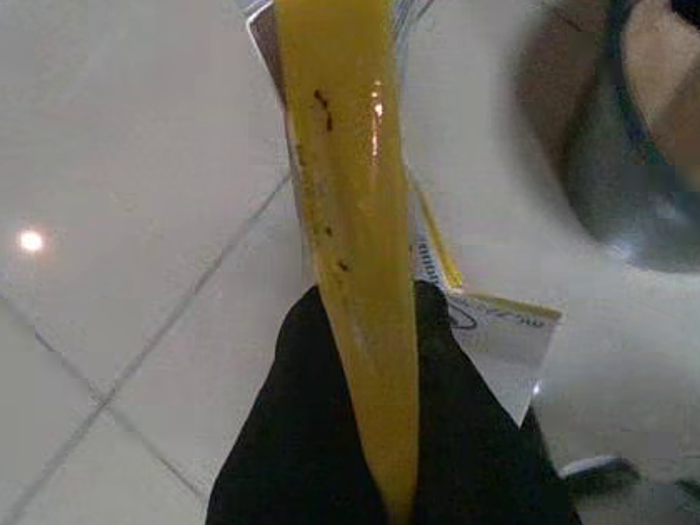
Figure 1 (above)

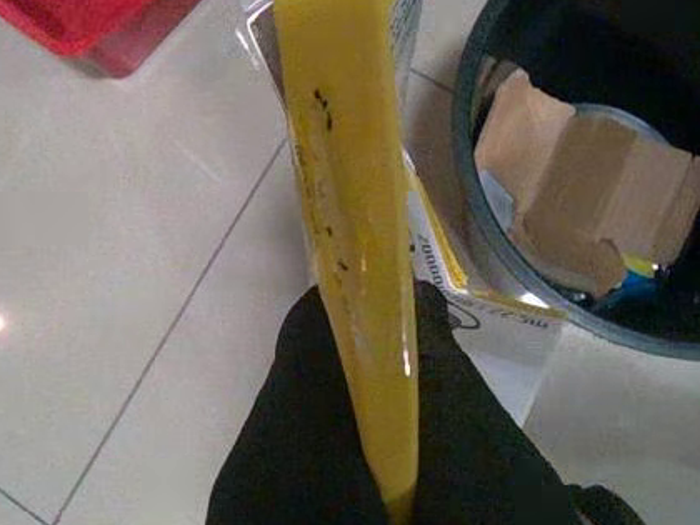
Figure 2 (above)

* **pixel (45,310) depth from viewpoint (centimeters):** 64
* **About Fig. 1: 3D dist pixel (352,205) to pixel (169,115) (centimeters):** 62
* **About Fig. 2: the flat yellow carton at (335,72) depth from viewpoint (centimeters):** 6
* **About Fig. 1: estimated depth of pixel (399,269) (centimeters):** 6
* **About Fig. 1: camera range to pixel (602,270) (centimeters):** 58
